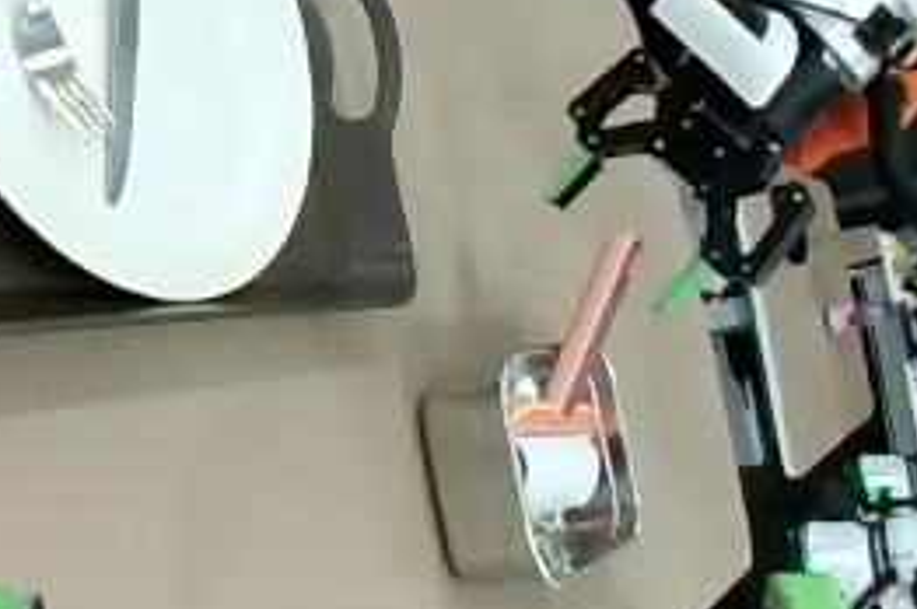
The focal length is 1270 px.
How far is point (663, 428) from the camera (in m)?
1.038
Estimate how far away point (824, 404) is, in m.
2.374
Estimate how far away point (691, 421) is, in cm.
112.5
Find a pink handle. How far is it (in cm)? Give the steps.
Position in the image: (589, 327)
Edge pixels: (555, 409), (629, 235)
Span in pixels = √((629 - 555)² + (409 - 235)²) = 189 px
Physical span ≈ 10.7 cm
Distance from the camera = focal length × physical span / span in pixels = 1270 × 10.7 / 189 = 71.9 cm
